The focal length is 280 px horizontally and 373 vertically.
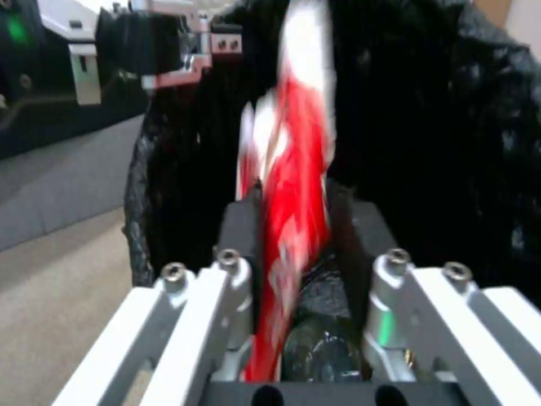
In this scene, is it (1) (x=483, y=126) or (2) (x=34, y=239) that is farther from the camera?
(2) (x=34, y=239)

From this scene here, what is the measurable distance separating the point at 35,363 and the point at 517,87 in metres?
0.707

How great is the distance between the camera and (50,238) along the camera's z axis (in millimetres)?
703

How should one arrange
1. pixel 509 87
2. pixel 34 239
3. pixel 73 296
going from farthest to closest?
pixel 34 239 > pixel 73 296 > pixel 509 87

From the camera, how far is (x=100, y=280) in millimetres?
610

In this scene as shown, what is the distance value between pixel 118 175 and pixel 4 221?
25.3 centimetres

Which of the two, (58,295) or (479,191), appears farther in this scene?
(58,295)

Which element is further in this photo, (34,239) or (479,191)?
(34,239)

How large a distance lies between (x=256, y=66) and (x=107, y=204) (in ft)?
2.214

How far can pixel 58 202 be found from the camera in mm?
687

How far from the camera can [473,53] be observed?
17.5 centimetres

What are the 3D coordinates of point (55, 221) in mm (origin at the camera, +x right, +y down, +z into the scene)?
(-555, 35, 702)

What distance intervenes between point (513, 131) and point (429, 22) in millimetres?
77

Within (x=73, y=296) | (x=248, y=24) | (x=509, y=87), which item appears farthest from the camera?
(x=73, y=296)

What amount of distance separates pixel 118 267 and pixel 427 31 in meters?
0.675

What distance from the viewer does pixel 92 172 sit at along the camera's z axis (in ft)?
2.299

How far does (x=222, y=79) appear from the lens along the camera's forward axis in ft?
0.783

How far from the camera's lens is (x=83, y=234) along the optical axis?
0.712m

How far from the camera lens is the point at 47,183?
65.6 centimetres

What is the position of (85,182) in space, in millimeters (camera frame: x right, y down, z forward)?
(-476, -40, 701)

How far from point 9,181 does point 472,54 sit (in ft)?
2.770

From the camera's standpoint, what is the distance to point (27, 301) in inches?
22.66

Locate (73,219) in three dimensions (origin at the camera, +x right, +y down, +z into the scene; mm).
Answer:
(-524, 33, 723)
